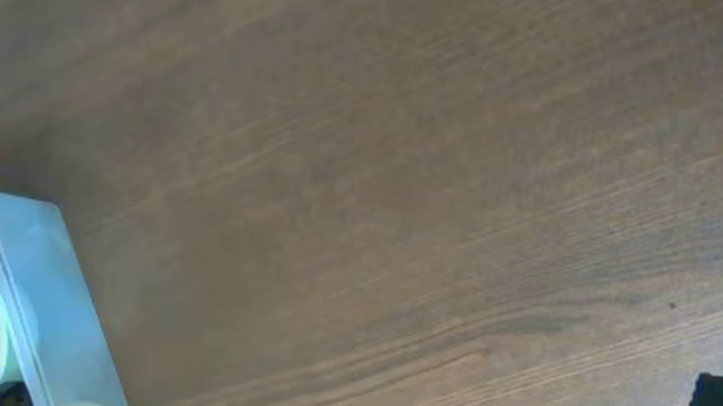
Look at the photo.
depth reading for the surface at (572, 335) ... 0.399 metres
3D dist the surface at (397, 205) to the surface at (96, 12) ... 0.288 metres
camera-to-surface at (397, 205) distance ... 0.432 metres
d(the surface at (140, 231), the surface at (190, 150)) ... 0.072 metres
